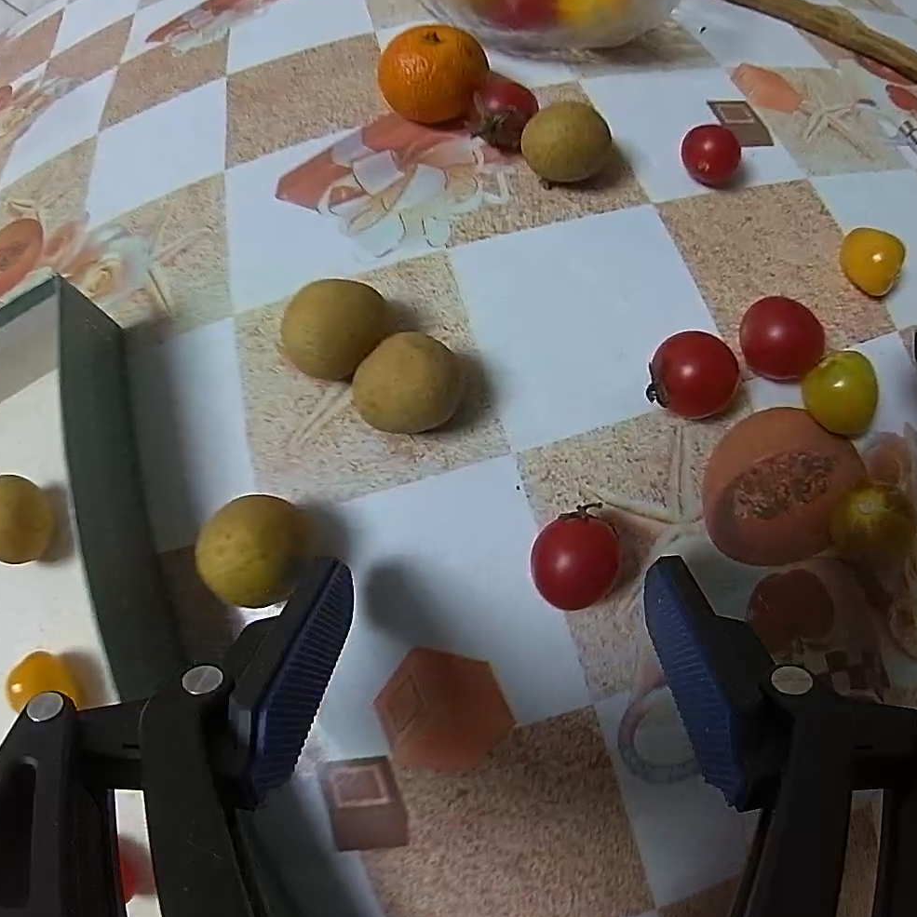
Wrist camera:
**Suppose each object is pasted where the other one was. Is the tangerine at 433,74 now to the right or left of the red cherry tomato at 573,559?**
Right

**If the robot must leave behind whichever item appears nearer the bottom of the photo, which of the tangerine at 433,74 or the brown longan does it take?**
The tangerine

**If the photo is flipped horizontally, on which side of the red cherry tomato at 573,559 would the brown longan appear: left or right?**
Right

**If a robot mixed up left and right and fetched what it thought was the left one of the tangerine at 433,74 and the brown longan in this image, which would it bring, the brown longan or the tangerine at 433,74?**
The tangerine

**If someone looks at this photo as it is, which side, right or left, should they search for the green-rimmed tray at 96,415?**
Left

